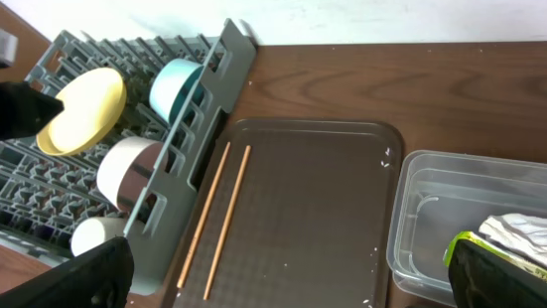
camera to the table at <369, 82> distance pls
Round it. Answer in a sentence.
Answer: It's about 52 cm away.
